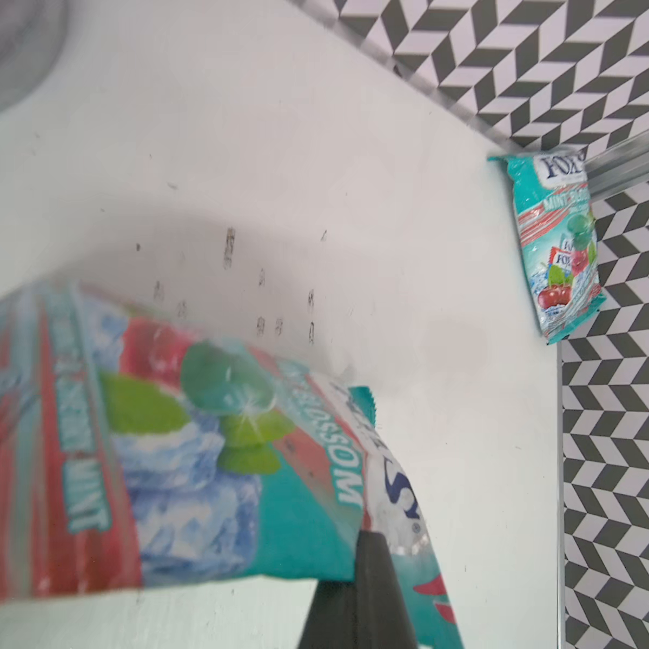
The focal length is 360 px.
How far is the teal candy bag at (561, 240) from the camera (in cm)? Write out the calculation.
True span ≈ 16.3 cm
Edge pixels: (536, 153), (585, 319)
Span in the image = √((585 - 536)² + (319 - 153)²) = 173 px
Depth = focal length · true span / span in the image = 360 · 16.3 / 173 = 33.9 cm
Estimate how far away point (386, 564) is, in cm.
7.7
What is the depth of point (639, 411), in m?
0.37
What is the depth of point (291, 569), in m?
0.07
